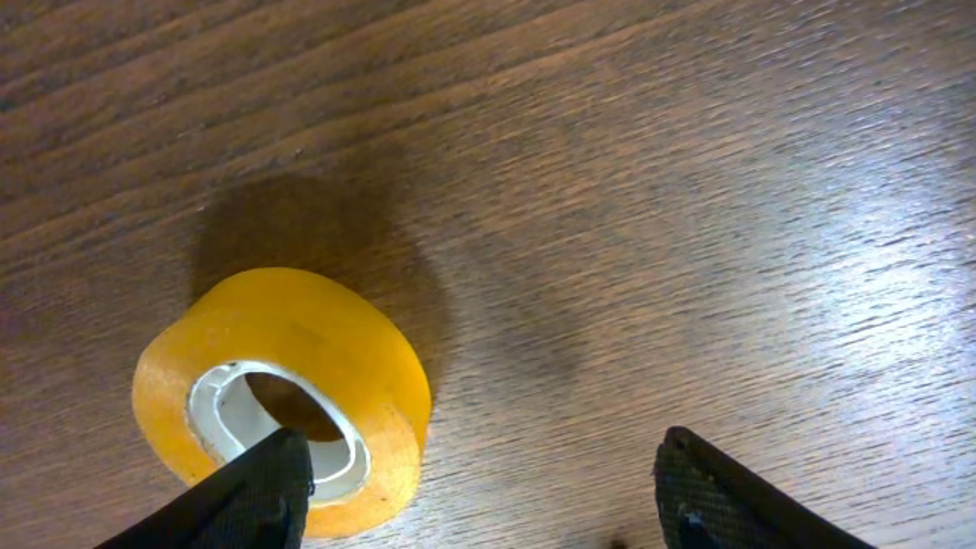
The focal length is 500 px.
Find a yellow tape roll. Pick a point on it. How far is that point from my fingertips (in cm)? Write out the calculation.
Where the fingertips would meet: at (484, 450), depth ≈ 9.5 cm
Yellow tape roll: at (305, 343), depth ≈ 8.7 cm
Ahead = object depth - fingertip depth = 8.7 - 9.5 = -0.8 cm
Right of the fingertips ≈ -3.1 cm
Down from the fingertips ≈ -2.2 cm
Total distance = √(ahead² + right² + down²) = √((-0.8)² + (-3.1)² + (-2.2)²) = 3.9 cm
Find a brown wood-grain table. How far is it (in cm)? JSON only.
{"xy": [654, 182], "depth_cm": 9.2}
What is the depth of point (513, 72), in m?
0.085
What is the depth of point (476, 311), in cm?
10.4
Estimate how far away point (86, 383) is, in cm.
11.5
